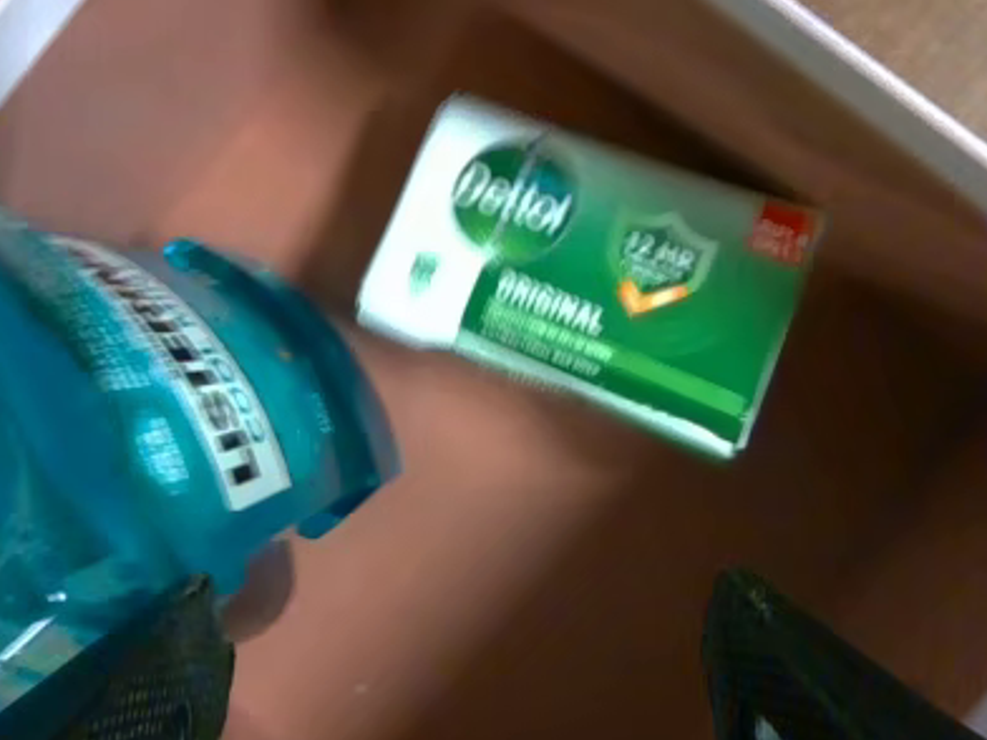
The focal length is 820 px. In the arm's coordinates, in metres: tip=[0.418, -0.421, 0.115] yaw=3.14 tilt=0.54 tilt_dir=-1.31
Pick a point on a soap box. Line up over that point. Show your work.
Soap box: at (585, 268)
Spot straight below the gripper: (538, 484)
Gap right in the picture ≈ 0.012 m
Gap up in the picture ≈ 0.052 m
Picture right, in the arm's axes = (cos(yaw), sin(yaw)) = (cos(3.14), sin(3.14)) = (-1.000, 0.002)
Picture up, in the arm's axes = (-sin(yaw), cos(yaw)) = (-0.002, -1.000)
Move = gap right · picture right + gap up · picture up = 0.012 · (-1.000, 0.002) + 0.052 · (-0.002, -1.000) = (-0.012, -0.052) m
New position = tip + move = (0.418, -0.421) + (-0.012, -0.052) = (0.406, -0.473) m
Length of the move = √((-0.012)² + (-0.052)²) = 0.053 m
Already lined up (within 0.02 m)? 0.053 ≥ 0.02, so no
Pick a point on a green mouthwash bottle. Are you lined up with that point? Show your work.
Green mouthwash bottle: at (8, 421)
Spot straight below the gripper: (538, 484)
Gap right in the picture ≈ -0.049 m
Gap up in the picture ≈ 0.023 m
Picture right, in the arm's axes = (cos(yaw), sin(yaw)) = (cos(3.14), sin(3.14)) = (-1.000, 0.002)
Picture up, in the arm's axes = (-sin(yaw), cos(yaw)) = (-0.002, -1.000)
Move = gap right · picture right + gap up · picture up = -0.049 · (-1.000, 0.002) + 0.023 · (-0.002, -1.000) = (0.049, -0.023) m
New position = tip + move = (0.418, -0.421) + (0.049, -0.023) = (0.467, -0.444) m
Length of the move = √(0.049² + (-0.023)²) = 0.054 m
Lined up (within 0.02 m)? 0.054 ≥ 0.02, so no
